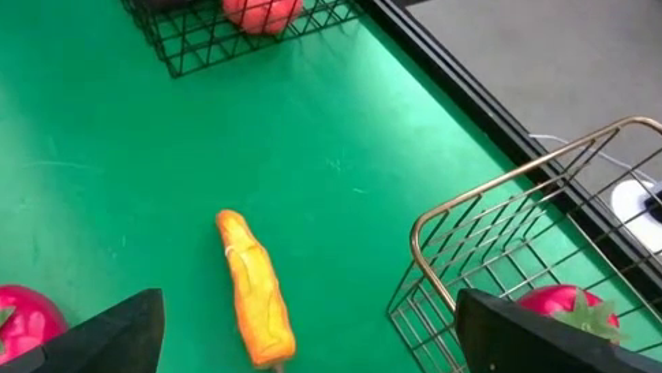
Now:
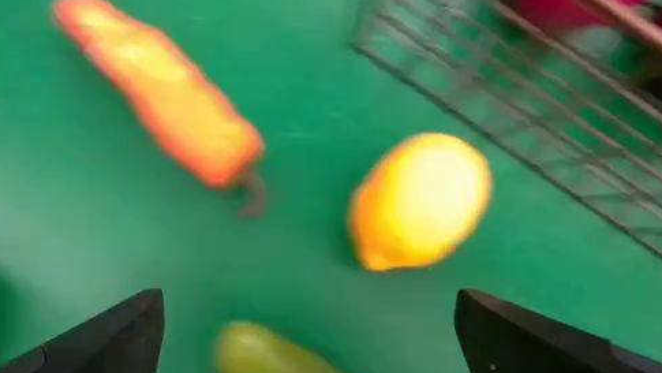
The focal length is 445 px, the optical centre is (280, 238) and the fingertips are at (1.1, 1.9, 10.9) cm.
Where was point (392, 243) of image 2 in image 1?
out of view
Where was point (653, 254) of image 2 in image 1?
out of view
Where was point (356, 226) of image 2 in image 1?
out of view
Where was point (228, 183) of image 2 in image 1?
[264, 365]
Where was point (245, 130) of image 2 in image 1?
[289, 338]
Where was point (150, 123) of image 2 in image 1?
[235, 304]
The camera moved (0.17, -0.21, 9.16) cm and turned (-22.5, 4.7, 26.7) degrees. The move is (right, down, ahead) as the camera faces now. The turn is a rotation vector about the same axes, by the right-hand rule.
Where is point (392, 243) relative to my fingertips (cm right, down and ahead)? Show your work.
Match in image 1: out of view, so can't triangulate
Depth by eye ~ 18.8 cm
Right of the camera = (x - centre x) * depth / focal length = (392 - 280) * 18.8 / 445 = 4.7 cm
Down from the camera = (y - centre y) * depth / focal length = (243 - 238) * 18.8 / 445 = 0.2 cm
From the fingertips = (right, down, depth) - fingertips = (4.7, 0.2, 18.8) - (1.1, 1.9, 10.9) = (3.6, -1.7, 7.9) cm
Between the fingers? no
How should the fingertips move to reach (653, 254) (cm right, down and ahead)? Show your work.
Match in image 1: out of view, so can't triangulate
Depth by eye ~ 23.6 cm
Right of the camera ~ 20.1 cm
Down from the camera ~ 0.9 cm
From the fingertips = (right, down, depth) - fingertips = (20.1, 0.9, 23.6) - (1.1, 1.9, 10.9) = (19.0, -1.0, 12.7) cm
Between the fingers? no
